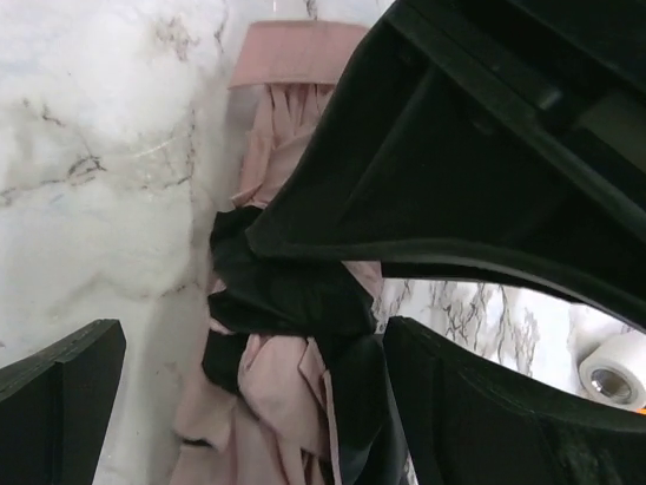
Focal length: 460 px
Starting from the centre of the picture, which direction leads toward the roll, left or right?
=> right
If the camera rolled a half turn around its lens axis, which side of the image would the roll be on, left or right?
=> left
